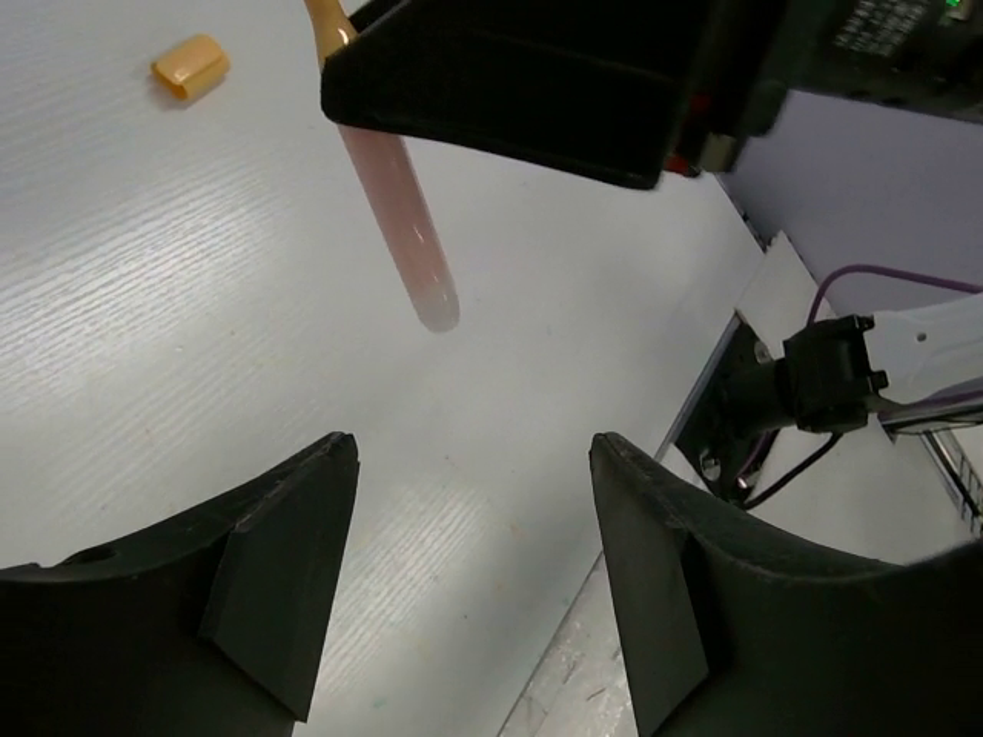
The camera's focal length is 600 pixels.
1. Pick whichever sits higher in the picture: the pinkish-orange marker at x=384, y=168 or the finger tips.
the pinkish-orange marker at x=384, y=168
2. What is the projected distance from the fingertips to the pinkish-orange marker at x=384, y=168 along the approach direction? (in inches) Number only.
2.5
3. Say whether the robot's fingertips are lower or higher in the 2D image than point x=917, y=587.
higher
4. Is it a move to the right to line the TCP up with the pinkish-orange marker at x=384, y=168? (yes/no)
no
